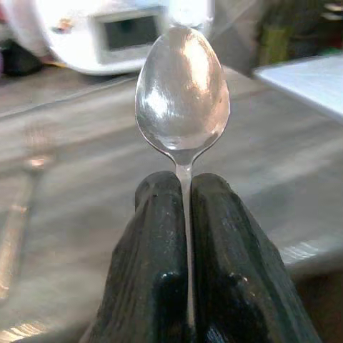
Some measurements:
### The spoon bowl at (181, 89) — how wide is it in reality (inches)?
1.6 in

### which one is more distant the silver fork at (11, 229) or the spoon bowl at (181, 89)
The silver fork

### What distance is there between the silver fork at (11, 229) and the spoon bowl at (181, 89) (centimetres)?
16.3 cm

